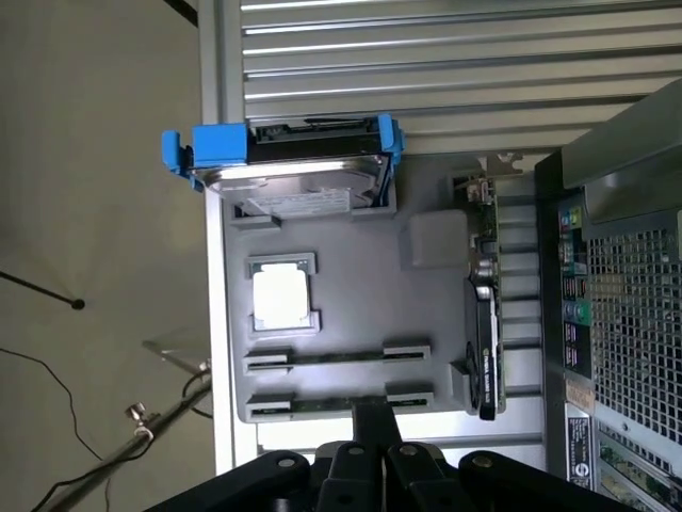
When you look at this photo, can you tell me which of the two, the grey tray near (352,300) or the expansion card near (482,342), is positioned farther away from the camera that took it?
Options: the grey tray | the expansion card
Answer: the grey tray
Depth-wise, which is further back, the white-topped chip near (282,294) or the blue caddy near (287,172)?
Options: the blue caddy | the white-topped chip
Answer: the white-topped chip
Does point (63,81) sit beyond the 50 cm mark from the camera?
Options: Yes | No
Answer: Yes
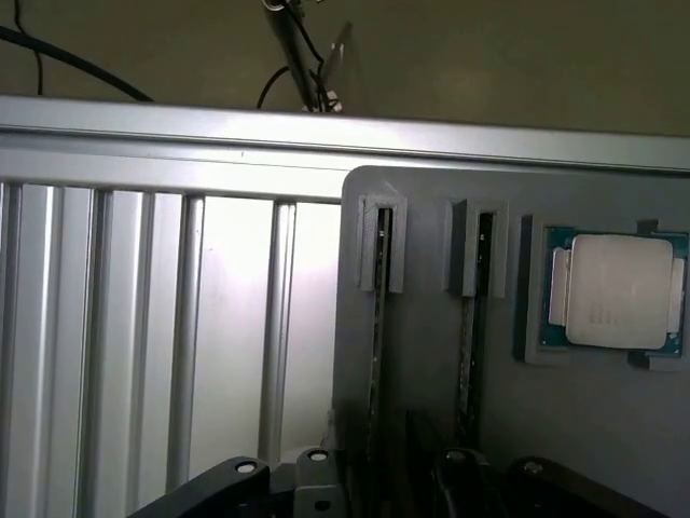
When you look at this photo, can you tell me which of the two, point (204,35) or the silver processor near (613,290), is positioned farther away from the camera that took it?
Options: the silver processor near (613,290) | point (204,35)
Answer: point (204,35)
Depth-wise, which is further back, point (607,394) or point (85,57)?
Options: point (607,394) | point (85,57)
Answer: point (85,57)
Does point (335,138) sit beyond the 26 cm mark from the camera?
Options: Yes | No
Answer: No
